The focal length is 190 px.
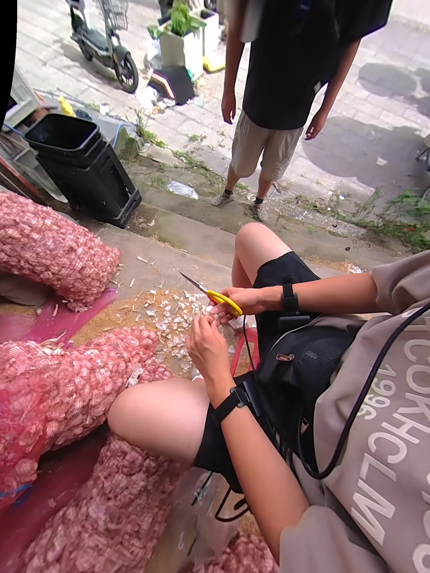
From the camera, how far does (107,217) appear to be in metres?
1.282

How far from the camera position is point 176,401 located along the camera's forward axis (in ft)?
1.338

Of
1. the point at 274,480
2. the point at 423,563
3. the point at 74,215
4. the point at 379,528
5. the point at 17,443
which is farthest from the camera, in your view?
the point at 74,215

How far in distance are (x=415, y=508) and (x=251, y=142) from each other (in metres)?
1.431

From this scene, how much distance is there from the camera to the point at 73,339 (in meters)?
0.992

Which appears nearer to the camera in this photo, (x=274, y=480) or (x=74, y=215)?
(x=274, y=480)

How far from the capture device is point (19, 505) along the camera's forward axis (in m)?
0.629

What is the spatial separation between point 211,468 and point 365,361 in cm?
35.6

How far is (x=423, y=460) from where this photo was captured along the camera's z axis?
0.585 feet

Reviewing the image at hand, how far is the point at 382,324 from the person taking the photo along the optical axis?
0.921 ft

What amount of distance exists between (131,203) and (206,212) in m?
0.578

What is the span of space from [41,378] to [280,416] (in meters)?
0.628

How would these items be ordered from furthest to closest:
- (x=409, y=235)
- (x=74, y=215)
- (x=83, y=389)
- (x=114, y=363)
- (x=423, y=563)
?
1. (x=409, y=235)
2. (x=74, y=215)
3. (x=114, y=363)
4. (x=83, y=389)
5. (x=423, y=563)

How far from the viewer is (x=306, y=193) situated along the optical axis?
2.025 meters

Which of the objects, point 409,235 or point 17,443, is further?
point 409,235

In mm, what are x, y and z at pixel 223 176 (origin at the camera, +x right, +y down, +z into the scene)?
(96, -1273, 2162)

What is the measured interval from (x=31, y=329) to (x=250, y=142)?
5.329ft

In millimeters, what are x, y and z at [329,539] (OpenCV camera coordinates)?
(126, 279, 207)

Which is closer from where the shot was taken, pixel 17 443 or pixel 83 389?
pixel 17 443

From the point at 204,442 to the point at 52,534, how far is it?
70.9 cm

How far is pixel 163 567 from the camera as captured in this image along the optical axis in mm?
744

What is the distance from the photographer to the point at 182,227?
54.09 inches

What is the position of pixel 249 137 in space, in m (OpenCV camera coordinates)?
(0.198, -0.860, 1.081)
